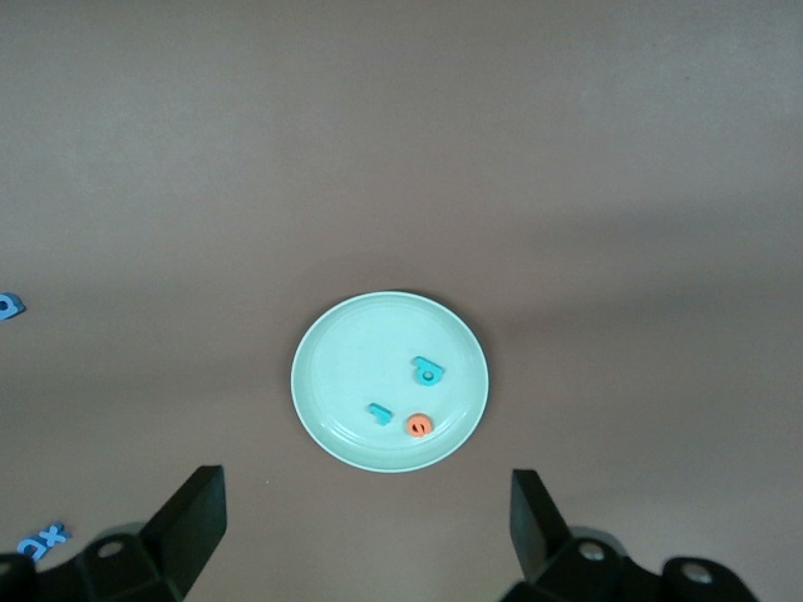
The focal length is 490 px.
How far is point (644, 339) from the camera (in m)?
0.497
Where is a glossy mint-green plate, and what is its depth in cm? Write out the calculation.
Location: (355, 356)
Opposite edges: (291, 381), (487, 381)
Size in pixels = 487 − 291 = 196 px
Real size ≈ 19.7 cm
Depth = focal length × real size / size in pixels = 490 × 19.7 / 196 = 49.2 cm
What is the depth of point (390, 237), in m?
0.472
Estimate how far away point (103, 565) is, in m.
0.099
